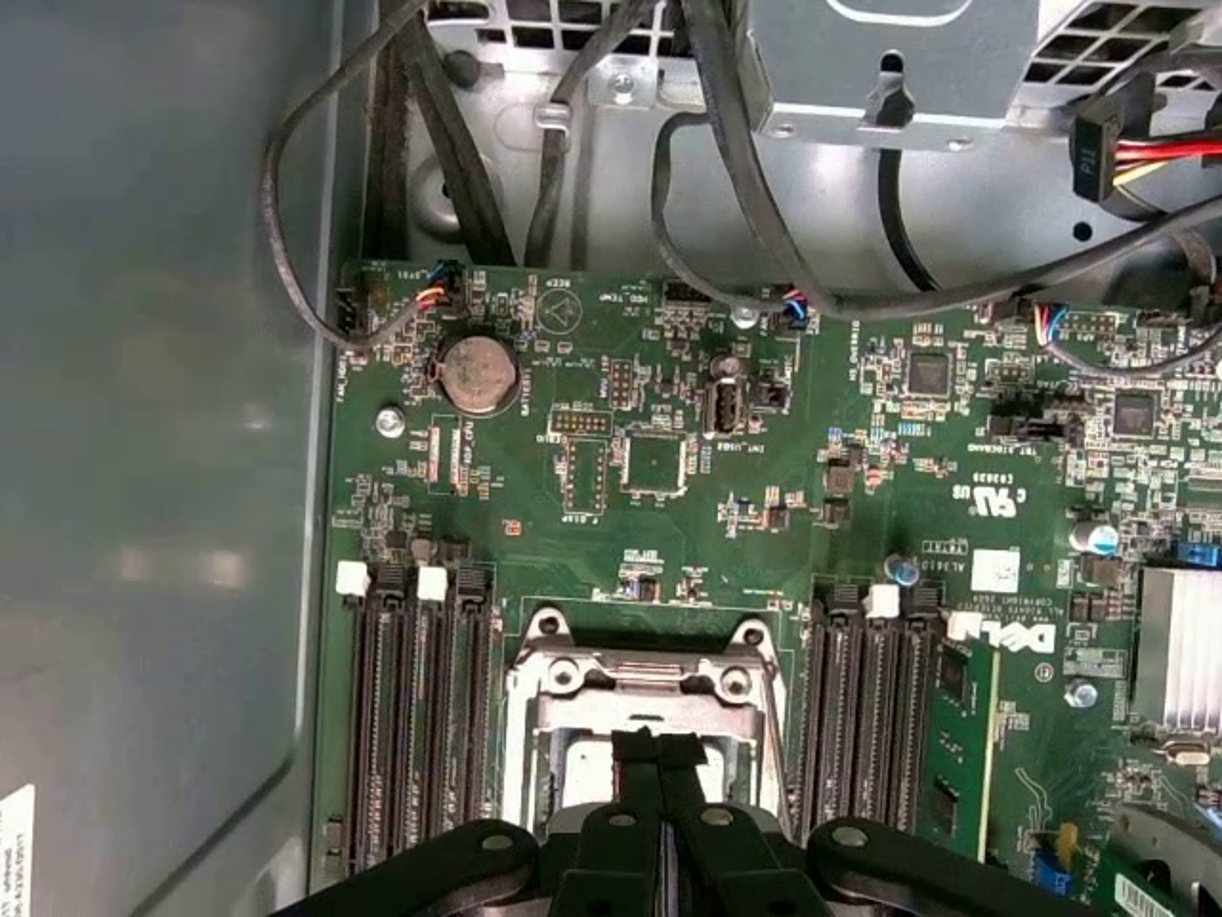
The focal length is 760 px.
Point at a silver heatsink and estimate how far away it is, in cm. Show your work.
Position in the image: (1177, 692)
Edge pixels: (1178, 570), (1178, 730)
Size in the image = 730 - 570 = 160 px
Actual size ≈ 4.2 cm
Distance from the camera = focal length × actual size / size in the image = 760 × 4.2 / 160 = 19.9 cm
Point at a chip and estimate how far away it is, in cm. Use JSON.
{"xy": [1135, 411], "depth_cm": 20.7}
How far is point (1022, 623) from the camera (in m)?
0.208
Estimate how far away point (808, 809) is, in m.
0.207
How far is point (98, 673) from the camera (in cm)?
11.9
